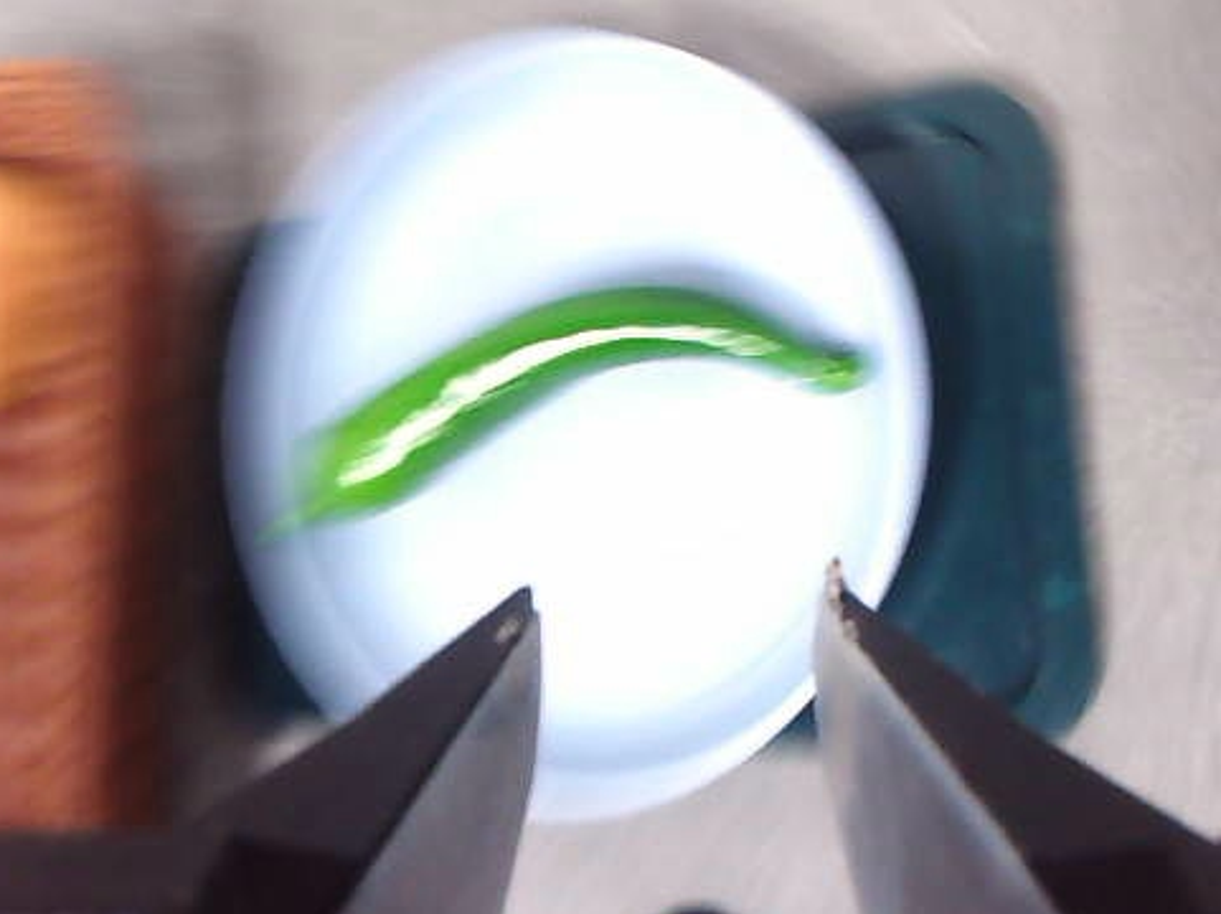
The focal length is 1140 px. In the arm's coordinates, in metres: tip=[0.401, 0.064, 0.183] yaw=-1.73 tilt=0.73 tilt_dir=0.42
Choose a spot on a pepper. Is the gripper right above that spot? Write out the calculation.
Pepper: pixel (382, 450)
Spot straight below the gripper: (959, 638)
Gap right in the image ≈ -0.143 m
Gap up in the image ≈ 0.047 m
Image right, in the arm's axes = (cos(yaw), sin(yaw)) = (cos(-1.73), sin(-1.73)) = (-0.159, -0.987)
Image up, in the arm's axes = (-sin(yaw), cos(yaw)) = (0.987, -0.159)
Move = gap right * image right + gap up * image up = -0.143 * (-0.159, -0.987) + 0.047 * (0.987, -0.159) = (0.069, 0.134) m
New position = tip + move = (0.401, 0.064) + (0.069, 0.134) = (0.470, 0.198) m
Length of the move = sqrt(0.069^2 + 0.134^2) = 0.151 m
Lined up (within 0.02 m)? 0.151 >= 0.02, so no
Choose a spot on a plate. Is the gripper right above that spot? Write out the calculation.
Plate: pixel (673, 501)
Spot straight below the gripper: (959, 638)
Gap right in the image ≈ -0.071 m
Gap up in the image ≈ 0.034 m
Image right, in the arm's axes = (cos(yaw), sin(yaw)) = (cos(-1.73), sin(-1.73)) = (-0.159, -0.987)
Image up, in the arm's axes = (-sin(yaw), cos(yaw)) = (0.987, -0.159)
Move = gap right * image right + gap up * image up = -0.071 * (-0.159, -0.987) + 0.034 * (0.987, -0.159) = (0.045, 0.065) m
New position = tip + move = (0.401, 0.064) + (0.045, 0.065) = (0.446, 0.129) m
Length of the move = sqrt(0.045^2 + 0.065^2) = 0.079 m
Lined up (within 0.02 m)? 0.079 >= 0.02, so no
